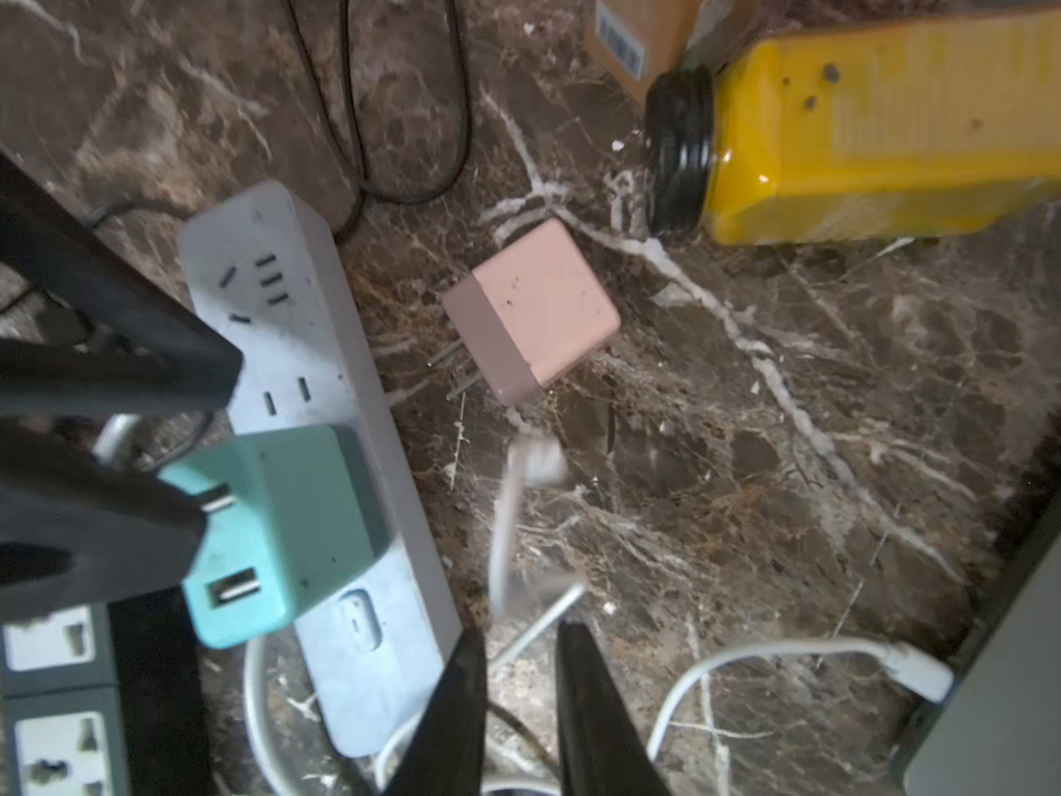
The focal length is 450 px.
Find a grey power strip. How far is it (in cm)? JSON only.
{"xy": [267, 283], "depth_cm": 14.6}
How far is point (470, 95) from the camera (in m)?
0.171
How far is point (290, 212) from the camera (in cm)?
14.6
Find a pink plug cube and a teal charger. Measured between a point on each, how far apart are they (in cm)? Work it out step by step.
Pink plug cube: pixel (532, 313), depth: about 13.9 cm
Teal charger: pixel (294, 537), depth: about 9.9 cm
Difference in the image plane: about 7.6 cm
Depth difference = 13.9 - 9.9 = 4.0 cm
Total distance = sqrt(difference in the image plane^2 + depth difference^2) = sqrt(7.6^2 + 4.0^2) = 8.6 cm
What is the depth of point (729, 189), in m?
0.124
